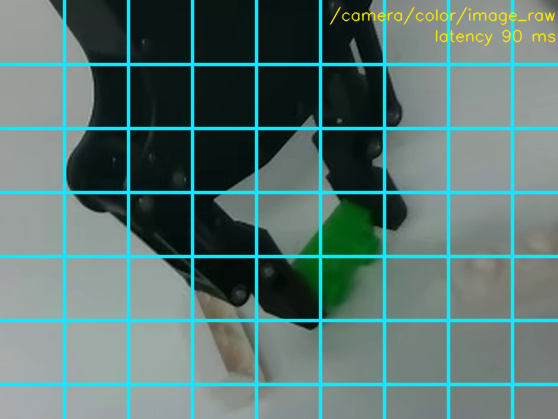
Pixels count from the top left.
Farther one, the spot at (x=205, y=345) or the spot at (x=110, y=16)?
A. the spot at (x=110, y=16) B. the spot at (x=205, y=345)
B.

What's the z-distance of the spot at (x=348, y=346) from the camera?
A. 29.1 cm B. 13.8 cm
A.

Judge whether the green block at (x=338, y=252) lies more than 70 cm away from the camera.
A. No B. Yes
A.

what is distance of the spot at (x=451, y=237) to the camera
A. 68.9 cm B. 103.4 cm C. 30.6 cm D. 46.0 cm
C.

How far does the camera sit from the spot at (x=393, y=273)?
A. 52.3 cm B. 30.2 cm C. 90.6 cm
B.

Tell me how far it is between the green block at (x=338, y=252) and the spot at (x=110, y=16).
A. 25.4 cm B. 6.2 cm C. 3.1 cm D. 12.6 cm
D.

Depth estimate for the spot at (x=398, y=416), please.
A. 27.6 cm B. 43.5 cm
A.

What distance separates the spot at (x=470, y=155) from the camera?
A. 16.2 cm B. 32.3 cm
B.

